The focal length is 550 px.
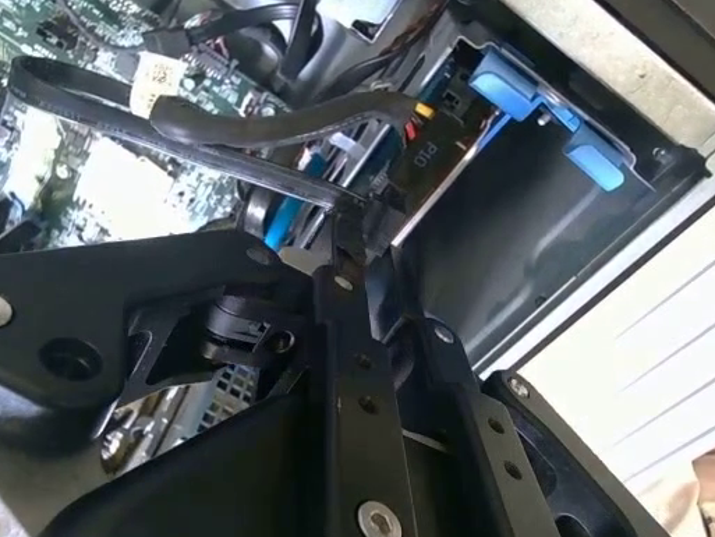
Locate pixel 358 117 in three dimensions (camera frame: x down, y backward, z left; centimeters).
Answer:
(-3.7, -13.6, 0.0)

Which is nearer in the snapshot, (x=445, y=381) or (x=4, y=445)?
(x=4, y=445)

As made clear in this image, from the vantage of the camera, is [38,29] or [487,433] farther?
[38,29]

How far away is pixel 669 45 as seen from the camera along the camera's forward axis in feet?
0.387

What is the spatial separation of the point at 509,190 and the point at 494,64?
0.099 meters

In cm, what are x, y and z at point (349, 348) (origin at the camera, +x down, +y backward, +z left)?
(1.4, -9.4, 0.1)

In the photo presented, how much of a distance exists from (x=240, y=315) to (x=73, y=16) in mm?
239

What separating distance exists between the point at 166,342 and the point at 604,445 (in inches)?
16.15

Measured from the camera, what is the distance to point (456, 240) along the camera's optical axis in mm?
244

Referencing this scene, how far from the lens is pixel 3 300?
0.070 metres

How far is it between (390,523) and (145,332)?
0.165 ft

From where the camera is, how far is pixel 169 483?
65 mm

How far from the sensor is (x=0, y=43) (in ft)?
0.904

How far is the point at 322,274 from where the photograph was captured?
115 millimetres

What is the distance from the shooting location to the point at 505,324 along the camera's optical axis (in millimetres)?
184

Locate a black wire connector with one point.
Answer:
(367, 226)

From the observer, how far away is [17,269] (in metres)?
0.076

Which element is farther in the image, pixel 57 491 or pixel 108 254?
pixel 108 254
